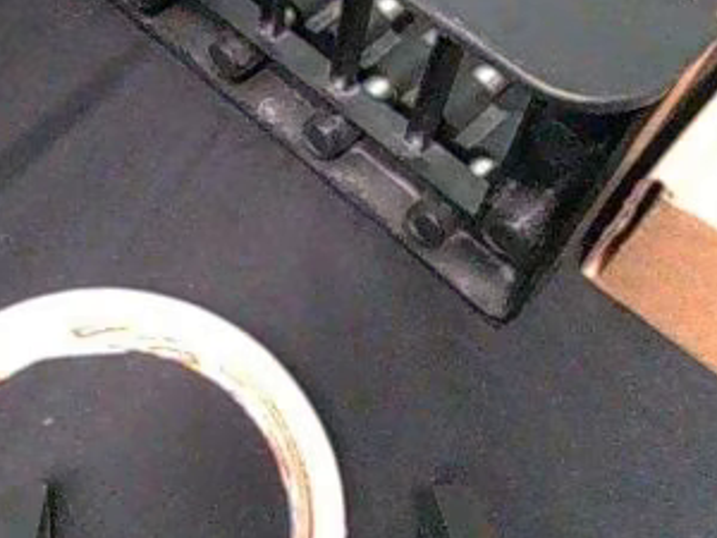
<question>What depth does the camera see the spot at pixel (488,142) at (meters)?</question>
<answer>About 0.220 meters.</answer>
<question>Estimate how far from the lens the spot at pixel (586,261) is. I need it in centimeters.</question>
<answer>About 22.0 centimeters.</answer>
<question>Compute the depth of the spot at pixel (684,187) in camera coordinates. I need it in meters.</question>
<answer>About 0.190 meters.</answer>
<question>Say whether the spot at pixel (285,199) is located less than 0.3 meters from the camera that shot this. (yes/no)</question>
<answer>Yes.</answer>
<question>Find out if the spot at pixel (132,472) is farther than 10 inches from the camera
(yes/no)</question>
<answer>No.</answer>
